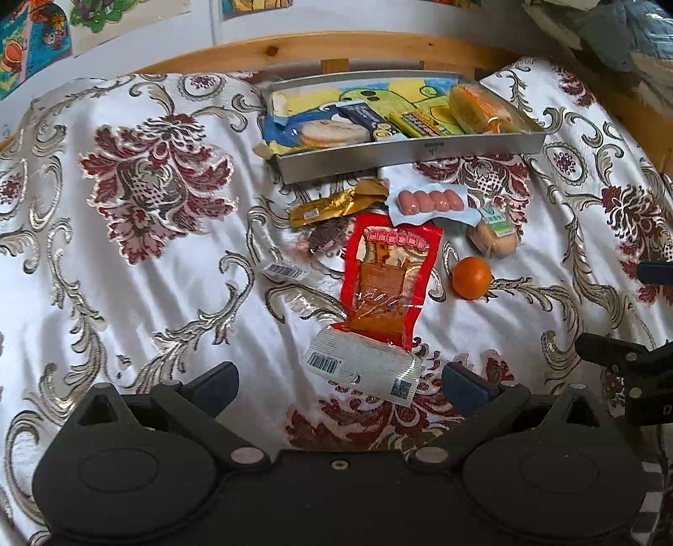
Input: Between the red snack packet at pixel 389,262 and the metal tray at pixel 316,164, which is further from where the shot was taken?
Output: metal tray
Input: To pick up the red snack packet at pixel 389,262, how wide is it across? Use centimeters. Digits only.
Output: 6.7
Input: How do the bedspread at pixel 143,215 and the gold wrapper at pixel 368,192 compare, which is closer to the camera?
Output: bedspread
